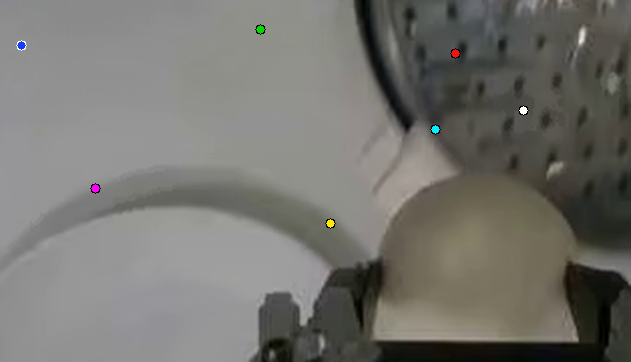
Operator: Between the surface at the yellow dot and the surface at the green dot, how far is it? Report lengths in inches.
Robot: A string stretched from the surface at the green dot to the surface at the yellow dot would measure 6.2 inches.
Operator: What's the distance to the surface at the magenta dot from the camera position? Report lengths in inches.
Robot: The surface at the magenta dot has a depth from the camera of 20.0 inches.
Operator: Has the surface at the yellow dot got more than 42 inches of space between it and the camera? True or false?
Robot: false
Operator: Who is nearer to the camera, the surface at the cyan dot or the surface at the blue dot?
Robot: Of the surface at the cyan dot and the surface at the blue dot, the one in front from the camera's view is the surface at the cyan dot.
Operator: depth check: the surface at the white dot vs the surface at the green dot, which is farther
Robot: Between the surface at the green dot and the surface at the white dot, the one that lies farther from the camera is the surface at the green dot.
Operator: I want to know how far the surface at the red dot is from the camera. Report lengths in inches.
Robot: Measured from the camera, the surface at the red dot is 14.6 inches away.
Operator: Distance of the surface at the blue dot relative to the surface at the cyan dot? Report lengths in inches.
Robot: Measured point to point, the surface at the cyan dot and the surface at the blue dot are 12.0 inches apart.
